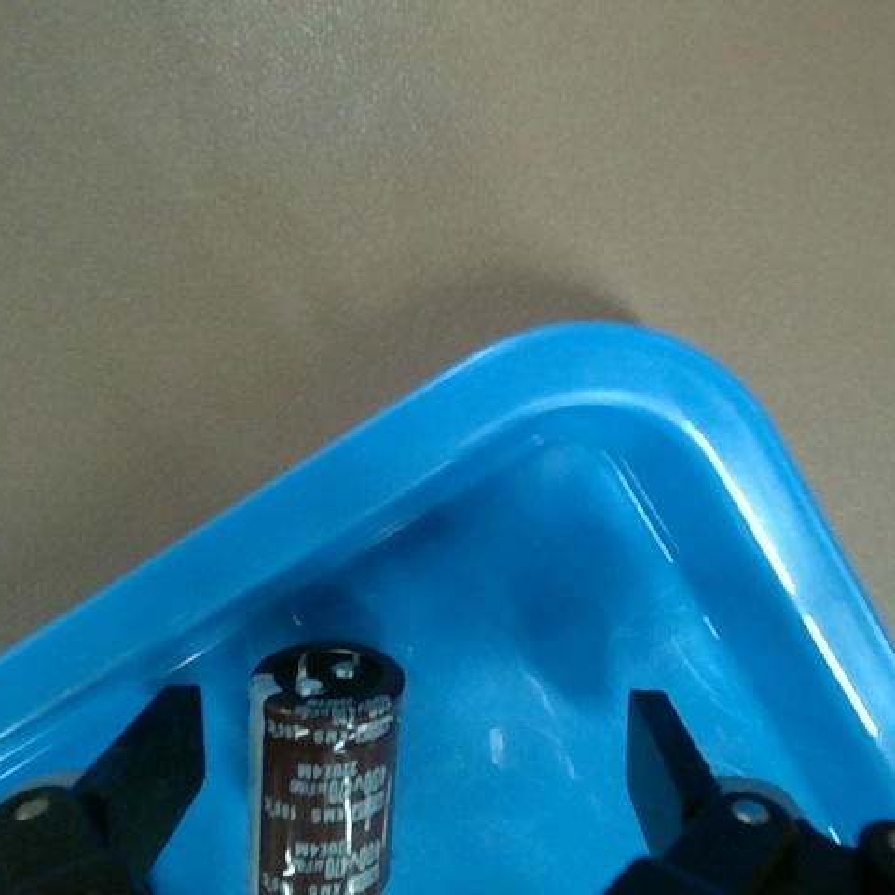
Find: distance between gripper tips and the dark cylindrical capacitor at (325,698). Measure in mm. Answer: That's about 38 mm.
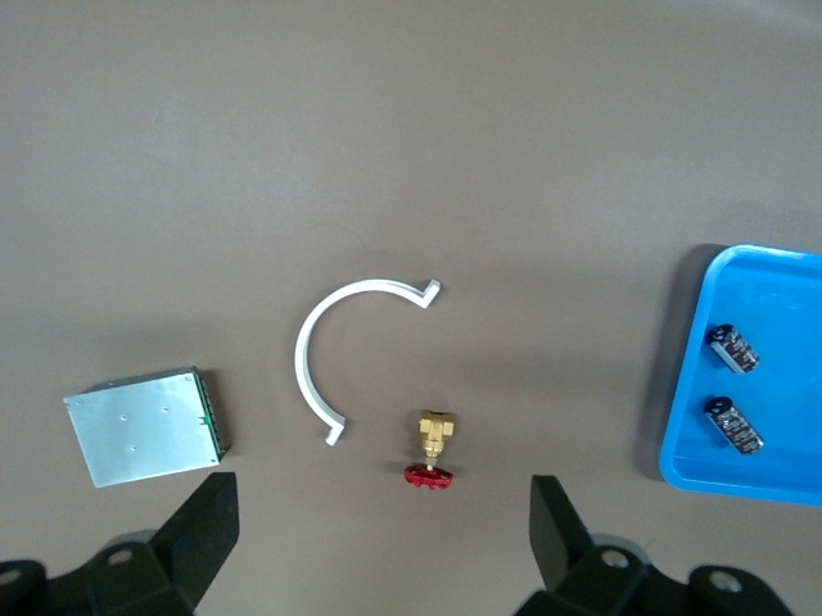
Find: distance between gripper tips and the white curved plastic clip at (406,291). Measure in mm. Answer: That's about 330 mm.
